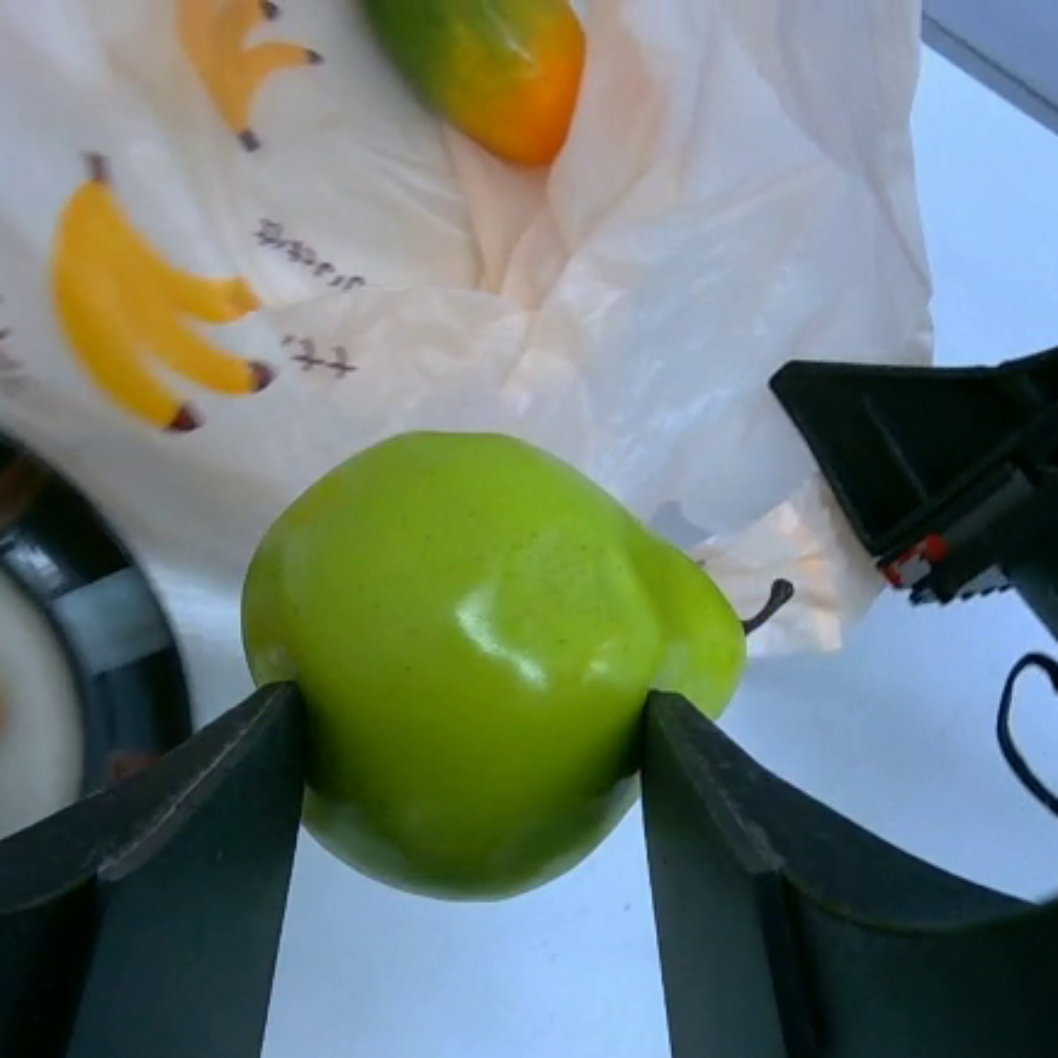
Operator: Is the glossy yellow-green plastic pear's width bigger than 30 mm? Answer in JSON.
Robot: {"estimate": true}
